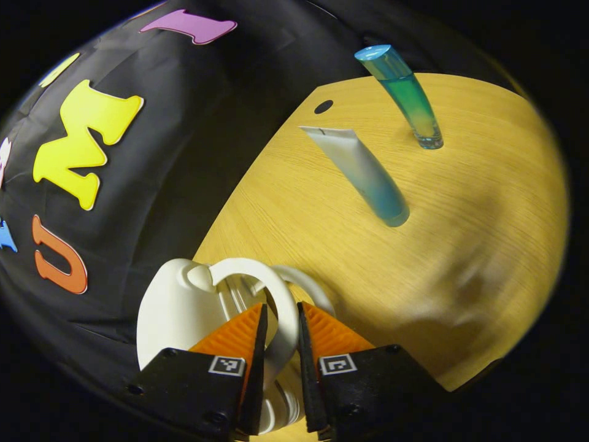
1. Ranking the small white hard-shell suitcase at (169, 307) and point (193, 126) by distance from the camera, which comes out farther? Use a full sentence.
Between point (193, 126) and the small white hard-shell suitcase at (169, 307), the one that lies farther from the camera is point (193, 126).
2. Which is the far one, the blue-green bottle at (405, 95) or point (119, 213)? Use a full sentence.
Of the blue-green bottle at (405, 95) and point (119, 213), the one with the larger depth is point (119, 213).
3. What is the distance between the camera and the white-and-blue tube at (361, 175) (inches)? Use a full sentence.
The white-and-blue tube at (361, 175) lies at roughly 4.9 in from the camera.
